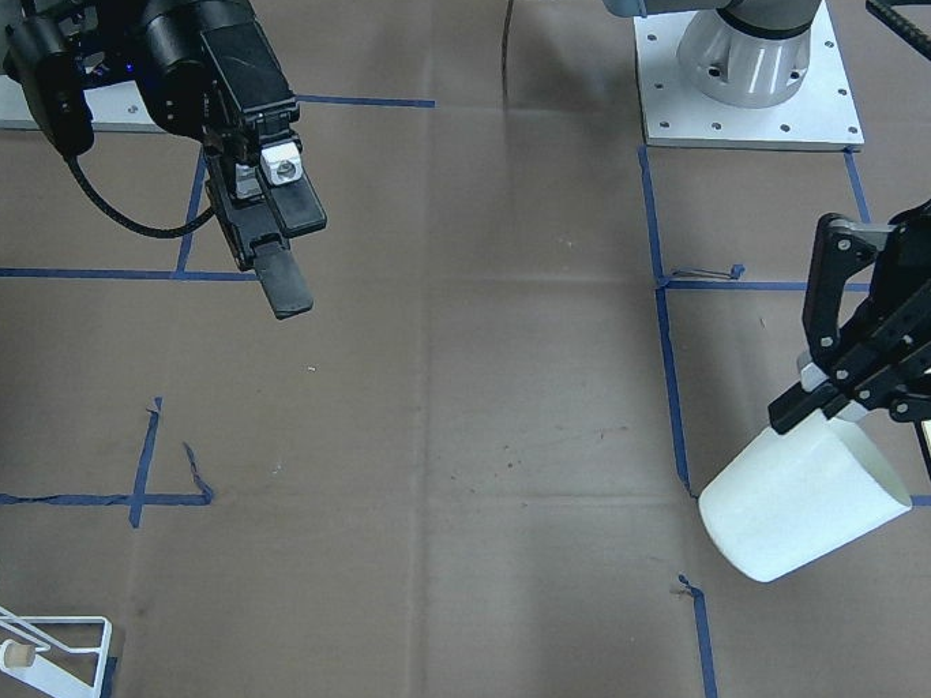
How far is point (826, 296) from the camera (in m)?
0.432
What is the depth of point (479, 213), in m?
1.019
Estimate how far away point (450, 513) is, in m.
0.846
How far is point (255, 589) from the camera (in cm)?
80.5
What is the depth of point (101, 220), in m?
0.984
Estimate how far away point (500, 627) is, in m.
0.800
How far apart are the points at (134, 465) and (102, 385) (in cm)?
9.2
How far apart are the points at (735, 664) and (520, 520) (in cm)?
21.8
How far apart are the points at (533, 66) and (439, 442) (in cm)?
49.4
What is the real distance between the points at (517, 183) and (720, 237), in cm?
22.7
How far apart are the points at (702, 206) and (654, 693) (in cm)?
52.1
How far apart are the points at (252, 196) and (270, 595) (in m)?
0.410
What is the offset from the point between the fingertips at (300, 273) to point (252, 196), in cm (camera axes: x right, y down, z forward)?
-3.2, -4.4, 2.7
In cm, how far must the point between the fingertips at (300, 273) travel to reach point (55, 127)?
15.9
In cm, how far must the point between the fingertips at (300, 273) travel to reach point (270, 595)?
40.7
